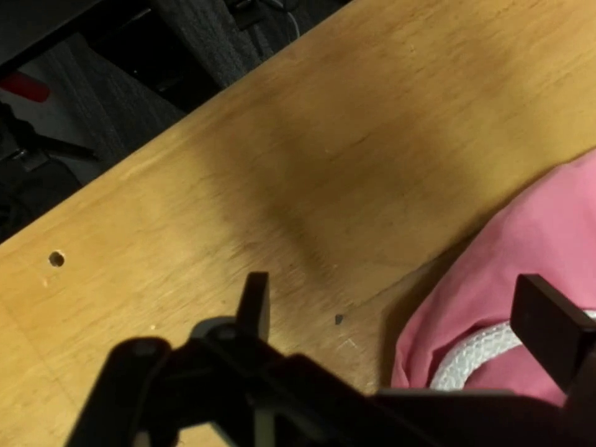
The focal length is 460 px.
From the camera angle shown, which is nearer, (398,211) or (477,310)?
(477,310)

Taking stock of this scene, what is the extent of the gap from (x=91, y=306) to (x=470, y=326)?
209 mm

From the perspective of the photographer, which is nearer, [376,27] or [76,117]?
[376,27]

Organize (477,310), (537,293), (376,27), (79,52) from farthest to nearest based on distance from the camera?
(79,52), (376,27), (477,310), (537,293)

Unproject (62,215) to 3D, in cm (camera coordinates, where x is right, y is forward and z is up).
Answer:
(-13.4, 26.3, 0.4)

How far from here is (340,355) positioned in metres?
0.26

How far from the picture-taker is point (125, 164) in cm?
25.9

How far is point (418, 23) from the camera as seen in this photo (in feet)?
0.81

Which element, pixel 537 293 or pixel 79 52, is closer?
pixel 537 293

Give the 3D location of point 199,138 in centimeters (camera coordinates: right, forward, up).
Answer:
(-5.5, 25.6, 4.7)

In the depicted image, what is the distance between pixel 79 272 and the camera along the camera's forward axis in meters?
0.27

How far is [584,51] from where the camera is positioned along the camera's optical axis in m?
0.24

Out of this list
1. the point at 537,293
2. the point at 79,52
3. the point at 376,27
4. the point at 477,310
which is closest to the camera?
the point at 537,293

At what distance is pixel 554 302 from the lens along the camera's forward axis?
5.23 inches

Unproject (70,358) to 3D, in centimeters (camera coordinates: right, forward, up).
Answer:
(-13.3, 26.8, -7.9)

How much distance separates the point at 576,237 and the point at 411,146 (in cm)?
9.7

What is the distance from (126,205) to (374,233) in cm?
14.1

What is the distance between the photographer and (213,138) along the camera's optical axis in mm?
255

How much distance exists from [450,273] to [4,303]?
9.94 inches

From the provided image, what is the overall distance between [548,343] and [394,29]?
0.18m

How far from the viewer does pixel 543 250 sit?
22.6cm

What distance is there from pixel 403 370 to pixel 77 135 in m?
1.17

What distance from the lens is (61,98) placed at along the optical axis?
116.5 centimetres
